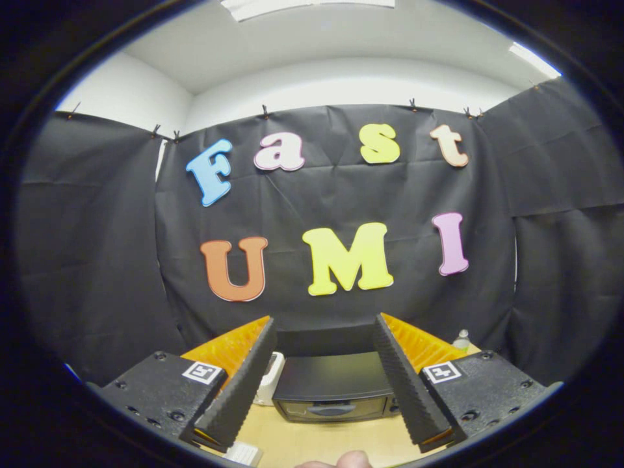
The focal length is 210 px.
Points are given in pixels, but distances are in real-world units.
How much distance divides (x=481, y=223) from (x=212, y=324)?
4.650 ft

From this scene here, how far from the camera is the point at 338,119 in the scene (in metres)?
0.88

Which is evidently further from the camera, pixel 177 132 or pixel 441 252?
pixel 177 132

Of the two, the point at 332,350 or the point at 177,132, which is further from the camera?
the point at 177,132

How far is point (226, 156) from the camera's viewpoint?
92.0cm

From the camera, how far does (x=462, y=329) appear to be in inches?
29.08

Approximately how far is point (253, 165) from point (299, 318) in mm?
799

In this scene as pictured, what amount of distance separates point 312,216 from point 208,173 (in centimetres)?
57.4

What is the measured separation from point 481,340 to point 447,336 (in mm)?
295

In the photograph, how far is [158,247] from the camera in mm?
834

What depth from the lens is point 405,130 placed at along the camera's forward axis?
0.86 m

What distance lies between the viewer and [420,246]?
0.81 metres

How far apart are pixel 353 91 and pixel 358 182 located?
675 millimetres

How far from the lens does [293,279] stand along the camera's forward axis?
828 mm

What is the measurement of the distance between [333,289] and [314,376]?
0.43 metres

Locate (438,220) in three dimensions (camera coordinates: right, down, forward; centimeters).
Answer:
(56.3, -7.5, 81.4)

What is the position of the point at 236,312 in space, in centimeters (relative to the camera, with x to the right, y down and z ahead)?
(-33.6, 38.7, 81.3)

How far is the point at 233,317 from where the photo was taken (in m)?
0.81

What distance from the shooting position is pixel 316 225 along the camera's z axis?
2.802ft

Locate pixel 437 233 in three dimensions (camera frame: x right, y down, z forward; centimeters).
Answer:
(55.4, -0.7, 81.4)

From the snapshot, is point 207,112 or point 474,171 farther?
point 207,112
